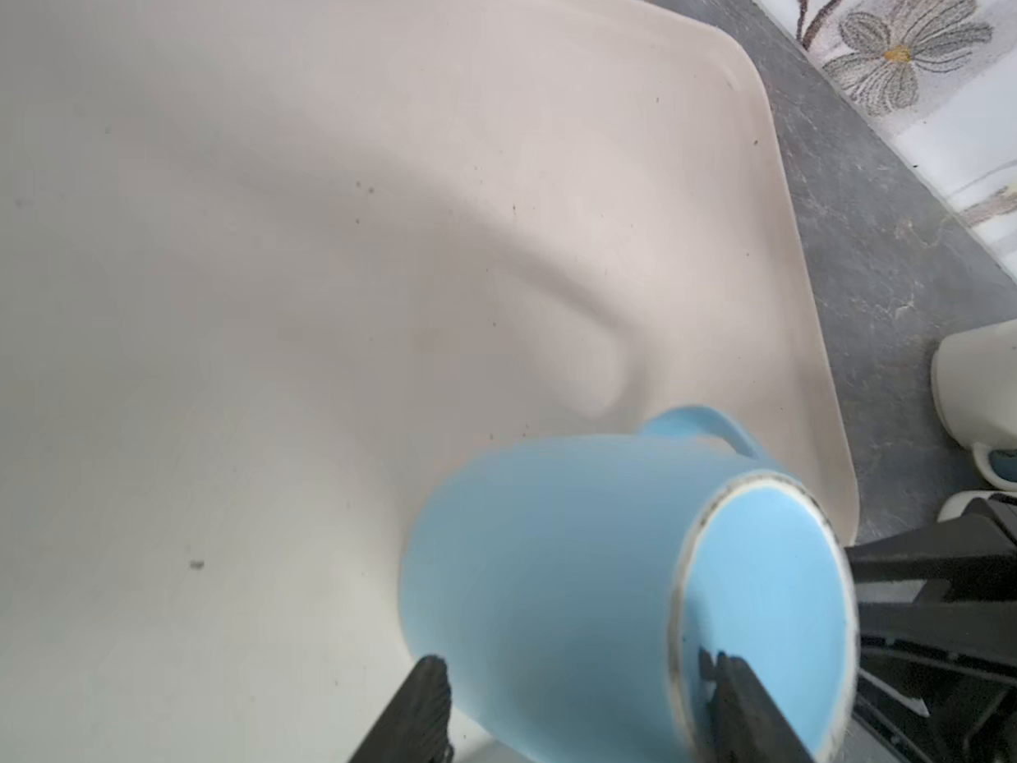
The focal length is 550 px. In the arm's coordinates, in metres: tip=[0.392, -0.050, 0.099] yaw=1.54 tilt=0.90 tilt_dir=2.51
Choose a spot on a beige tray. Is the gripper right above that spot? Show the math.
Beige tray: pixel (261, 200)
Where the gripper would land: (419, 620)
Error right in the picture ≈ -0.050 m
Error up in the picture ≈ 0.110 m
Picture right, in the arm's axes = (cos(yaw), sin(yaw)) = (cos(1.54), sin(1.54)) = (0.031, 1.000)
Picture up, in the arm's axes = (-sin(yaw), cos(yaw)) = (-1.000, 0.031)
Move = error right × picture right + error up × picture up = -0.050 × (0.031, 1.000) + 0.110 × (-1.000, 0.031) = (-0.112, -0.047) m
Target = tip + move = (0.392, -0.050) + (-0.112, -0.047) = (0.280, -0.097) m
Length of the move = √((-0.112)² + (-0.047)²) = 0.121 m
Lined up (within 0.02 m)? 0.121 ≥ 0.02, so no
